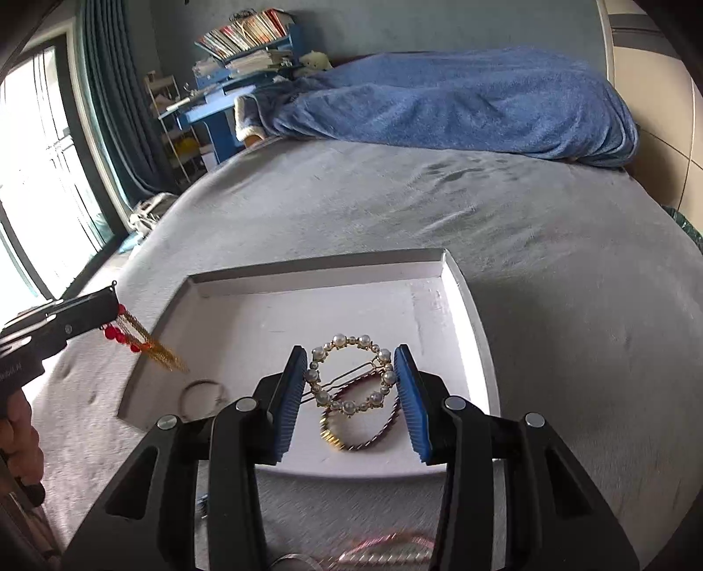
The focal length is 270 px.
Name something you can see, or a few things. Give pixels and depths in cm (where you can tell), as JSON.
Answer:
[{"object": "white tray", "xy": [308, 266], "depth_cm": 26.5}, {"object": "round pearl hair clip", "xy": [349, 374], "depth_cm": 20.3}, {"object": "thin ring bangle", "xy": [202, 395]}]

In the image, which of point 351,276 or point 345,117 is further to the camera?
point 345,117

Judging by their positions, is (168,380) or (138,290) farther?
(138,290)

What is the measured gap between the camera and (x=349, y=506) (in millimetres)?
130

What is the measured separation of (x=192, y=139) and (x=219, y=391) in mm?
2208

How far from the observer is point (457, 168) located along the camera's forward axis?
1.602 feet

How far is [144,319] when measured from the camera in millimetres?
291

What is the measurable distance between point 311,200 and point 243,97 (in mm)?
689

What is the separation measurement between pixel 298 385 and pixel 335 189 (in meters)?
0.432

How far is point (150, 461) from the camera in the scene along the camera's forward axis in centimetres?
4.8

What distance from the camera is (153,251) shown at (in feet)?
1.367

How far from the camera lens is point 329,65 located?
1133 millimetres

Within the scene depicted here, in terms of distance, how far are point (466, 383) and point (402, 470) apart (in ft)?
0.259

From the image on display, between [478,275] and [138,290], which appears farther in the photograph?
[138,290]

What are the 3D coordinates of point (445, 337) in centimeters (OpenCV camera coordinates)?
(8.1, 4.1, 21.1)

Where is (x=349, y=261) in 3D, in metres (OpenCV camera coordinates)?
(0.001, -0.026, 0.259)

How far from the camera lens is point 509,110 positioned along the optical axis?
0.561 metres

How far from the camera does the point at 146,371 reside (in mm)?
201
